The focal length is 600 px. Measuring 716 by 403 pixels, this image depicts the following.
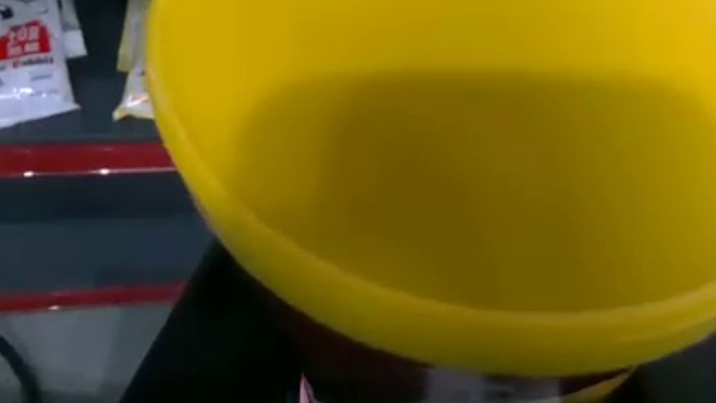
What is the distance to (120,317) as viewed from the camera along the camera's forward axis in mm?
1102

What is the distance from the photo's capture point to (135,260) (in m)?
1.054

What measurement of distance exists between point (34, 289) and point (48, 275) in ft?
0.101

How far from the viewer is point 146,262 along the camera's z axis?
41.54 inches

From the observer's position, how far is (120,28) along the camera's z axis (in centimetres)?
77.8

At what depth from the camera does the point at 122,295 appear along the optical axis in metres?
1.054

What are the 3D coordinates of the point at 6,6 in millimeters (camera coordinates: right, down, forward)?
(-419, -233, 710)

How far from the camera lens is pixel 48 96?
709 mm

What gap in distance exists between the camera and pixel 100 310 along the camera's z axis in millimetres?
1096

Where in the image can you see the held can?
[497, 94]

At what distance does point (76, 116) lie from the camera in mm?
723

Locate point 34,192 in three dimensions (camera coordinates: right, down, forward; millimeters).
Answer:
(-563, -17, 1061)

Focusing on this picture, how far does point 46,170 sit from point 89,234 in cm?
35.4
